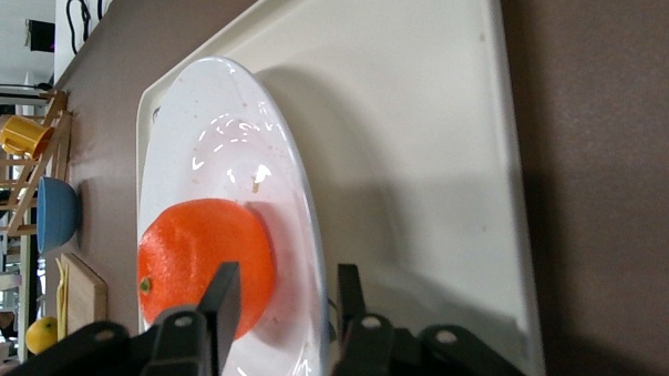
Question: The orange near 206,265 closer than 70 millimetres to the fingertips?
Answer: yes

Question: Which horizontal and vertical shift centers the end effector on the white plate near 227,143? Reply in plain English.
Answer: The end effector points straight at the white plate near 227,143 after shifting 42 millimetres to the left and 42 millimetres up.

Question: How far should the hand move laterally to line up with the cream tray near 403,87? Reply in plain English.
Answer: The lateral move that lines the hand up with the cream tray near 403,87 is 45 millimetres to the right.

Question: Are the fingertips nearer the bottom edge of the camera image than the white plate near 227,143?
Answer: Yes.

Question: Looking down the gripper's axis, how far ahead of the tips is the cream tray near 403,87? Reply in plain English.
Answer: The axial distance from the jaws to the cream tray near 403,87 is 13 millimetres.

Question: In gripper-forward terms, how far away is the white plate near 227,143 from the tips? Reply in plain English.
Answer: To be level with the white plate near 227,143, the gripper must still advance 98 millimetres.

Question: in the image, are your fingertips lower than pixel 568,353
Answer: No.

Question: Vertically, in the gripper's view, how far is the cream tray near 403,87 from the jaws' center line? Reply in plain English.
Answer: In the gripper's frame, the cream tray near 403,87's up/down displacement from the approach line is 77 millimetres up.

